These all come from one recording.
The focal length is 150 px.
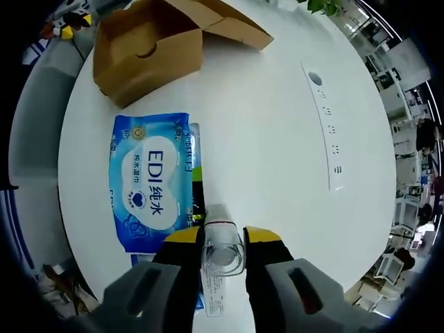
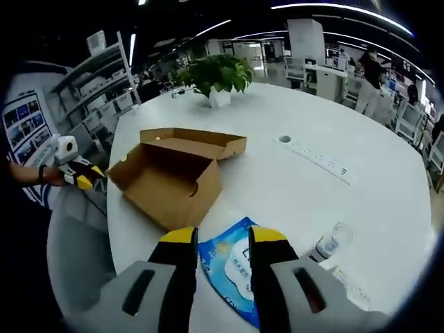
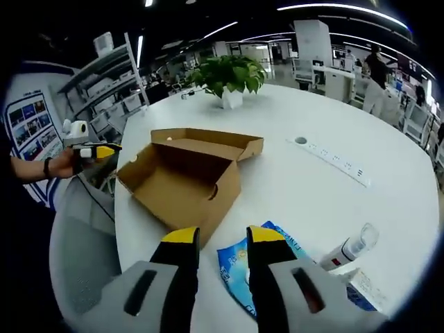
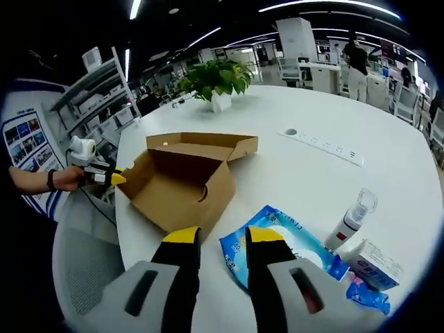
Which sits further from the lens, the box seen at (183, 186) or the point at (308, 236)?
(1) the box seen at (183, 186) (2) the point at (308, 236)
1
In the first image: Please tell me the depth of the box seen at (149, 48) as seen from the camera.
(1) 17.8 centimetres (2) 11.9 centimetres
2
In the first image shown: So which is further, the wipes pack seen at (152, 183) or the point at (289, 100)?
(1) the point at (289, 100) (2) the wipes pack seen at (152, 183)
1
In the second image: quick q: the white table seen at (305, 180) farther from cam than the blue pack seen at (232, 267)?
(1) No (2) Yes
2
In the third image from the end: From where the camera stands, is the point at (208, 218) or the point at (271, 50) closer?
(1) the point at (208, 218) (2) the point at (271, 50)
1
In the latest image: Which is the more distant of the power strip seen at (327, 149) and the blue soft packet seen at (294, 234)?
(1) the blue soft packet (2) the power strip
2
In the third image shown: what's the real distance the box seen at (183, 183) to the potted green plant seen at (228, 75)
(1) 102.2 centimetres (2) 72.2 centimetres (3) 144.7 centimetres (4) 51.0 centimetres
4
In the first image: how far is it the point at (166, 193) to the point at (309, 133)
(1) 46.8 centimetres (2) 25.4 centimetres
2
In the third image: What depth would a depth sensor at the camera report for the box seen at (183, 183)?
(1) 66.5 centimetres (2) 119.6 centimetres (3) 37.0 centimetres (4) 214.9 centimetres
3
